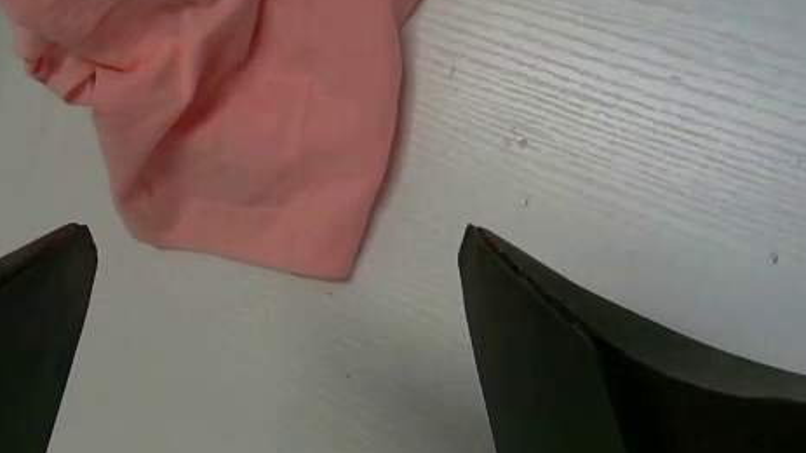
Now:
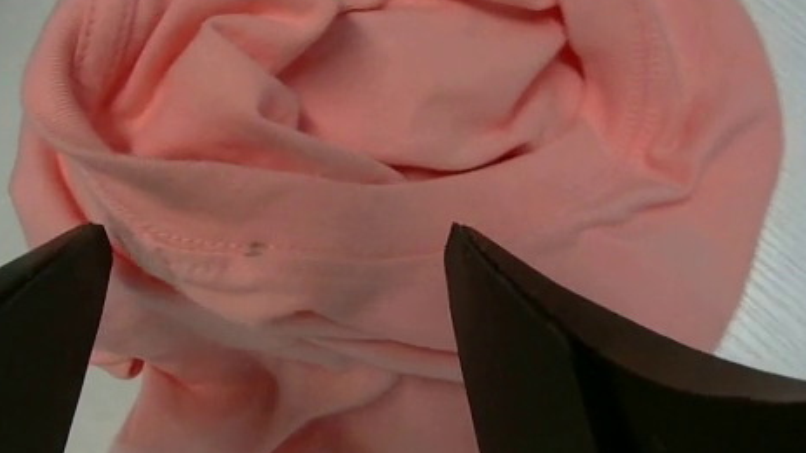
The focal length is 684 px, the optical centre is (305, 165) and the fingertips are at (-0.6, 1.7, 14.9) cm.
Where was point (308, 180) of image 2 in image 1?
out of view
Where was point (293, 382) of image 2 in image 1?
[188, 25]
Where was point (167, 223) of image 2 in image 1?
out of view
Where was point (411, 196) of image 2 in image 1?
out of view
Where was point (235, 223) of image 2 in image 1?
out of view
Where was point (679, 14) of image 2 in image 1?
out of view
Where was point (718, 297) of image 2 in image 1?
out of view
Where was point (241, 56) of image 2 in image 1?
out of view
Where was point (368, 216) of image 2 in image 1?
out of view
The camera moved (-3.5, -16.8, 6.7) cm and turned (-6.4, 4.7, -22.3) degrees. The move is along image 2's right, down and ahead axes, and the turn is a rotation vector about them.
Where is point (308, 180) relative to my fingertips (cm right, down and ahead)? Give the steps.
In image 1: out of view, so can't triangulate
Depth by eye ~ 15.1 cm
Right of the camera = (x - centre x) * depth / focal length = (308 - 305) * 15.1 / 684 = 0.1 cm
Down from the camera = (y - centre y) * depth / focal length = (180 - 165) * 15.1 / 684 = 0.3 cm
From the fingertips = (right, down, depth) - fingertips = (0.1, 0.3, 15.1) - (-0.6, 1.7, 14.9) = (0.7, -1.4, 0.2) cm
Between the fingers? maybe
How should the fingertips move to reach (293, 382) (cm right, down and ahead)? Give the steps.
In image 1: (188, 25)
Lens distortion: small
With the camera's turn undone = (188, 25) rotated by (6.4, -4.7, 22.3) degrees = (206, -105)
Disparity in y = -105 - 382 = -487 px
Pixels from centre = -105 - 165 = -270 px
Depth = (focal length * move down - pixels from centre * move ahead) / disparity = (684 * (-16.8) - (-270) * 6.7) / (-487) = (-11491.2 - (-1809)) / (-487) = -9682.2 / (-487) = 19.9 cm
Right of the camera = (x - centre x) * depth / focal length = (293 - 305) * 19.9 / 684 = -0.3 cm
Down from the camera = (y - centre y) * depth / focal length = (382 - 165) * 19.9 / 684 = 6.3 cm
From the fingertips = (right, down, depth) - fingertips = (-0.3, 6.3, 19.9) - (-0.6, 1.7, 14.9) = (0.3, 4.6, 5.0) cm
Between the fingers? no
